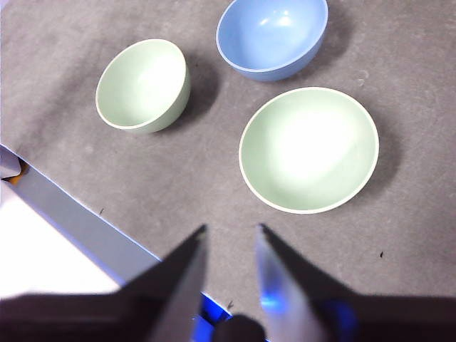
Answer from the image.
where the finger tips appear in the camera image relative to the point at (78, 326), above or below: above
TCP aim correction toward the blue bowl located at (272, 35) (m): 0.054 right, 0.085 up
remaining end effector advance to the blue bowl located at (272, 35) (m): 0.364
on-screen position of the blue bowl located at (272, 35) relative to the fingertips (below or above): above
